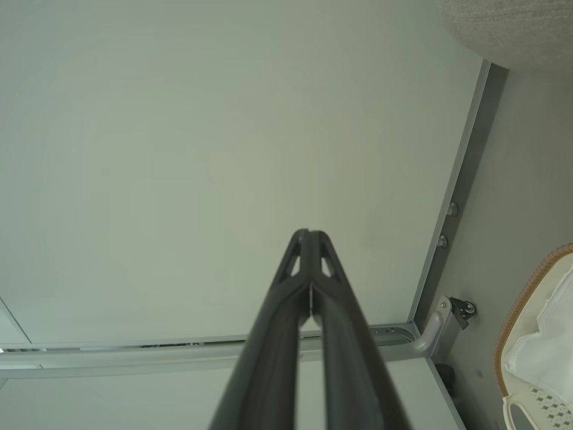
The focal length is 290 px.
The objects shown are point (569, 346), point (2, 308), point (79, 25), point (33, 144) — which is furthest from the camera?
point (2, 308)

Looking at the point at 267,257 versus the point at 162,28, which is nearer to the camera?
the point at 162,28

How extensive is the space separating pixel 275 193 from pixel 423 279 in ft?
1.657

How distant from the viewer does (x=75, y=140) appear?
58.0cm

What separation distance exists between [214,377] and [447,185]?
2.498 ft

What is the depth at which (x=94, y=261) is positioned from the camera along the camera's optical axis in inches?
28.39

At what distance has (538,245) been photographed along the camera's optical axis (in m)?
0.510

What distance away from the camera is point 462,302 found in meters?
0.690

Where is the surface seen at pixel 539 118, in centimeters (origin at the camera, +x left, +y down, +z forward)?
(-46.3, -17.7, 49.9)

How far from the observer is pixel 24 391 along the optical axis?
743mm

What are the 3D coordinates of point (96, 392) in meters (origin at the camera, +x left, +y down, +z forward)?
(0.479, 0.449, 0.740)

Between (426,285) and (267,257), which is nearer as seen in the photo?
(267,257)

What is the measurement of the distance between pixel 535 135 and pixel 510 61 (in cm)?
36.8

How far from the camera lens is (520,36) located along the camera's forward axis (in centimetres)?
20.0

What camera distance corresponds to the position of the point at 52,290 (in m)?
0.757

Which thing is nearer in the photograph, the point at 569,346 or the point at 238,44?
the point at 569,346

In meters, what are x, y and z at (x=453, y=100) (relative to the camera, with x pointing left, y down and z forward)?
(-0.344, -0.236, 0.576)

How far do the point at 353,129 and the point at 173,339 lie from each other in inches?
30.63

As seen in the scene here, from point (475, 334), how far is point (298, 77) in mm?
727

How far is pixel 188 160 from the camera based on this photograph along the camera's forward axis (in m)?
0.619

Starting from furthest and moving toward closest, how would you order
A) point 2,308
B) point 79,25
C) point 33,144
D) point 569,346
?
point 2,308 > point 33,144 > point 79,25 > point 569,346

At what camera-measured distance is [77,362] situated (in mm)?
812

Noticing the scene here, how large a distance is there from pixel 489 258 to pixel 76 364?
3.612 feet
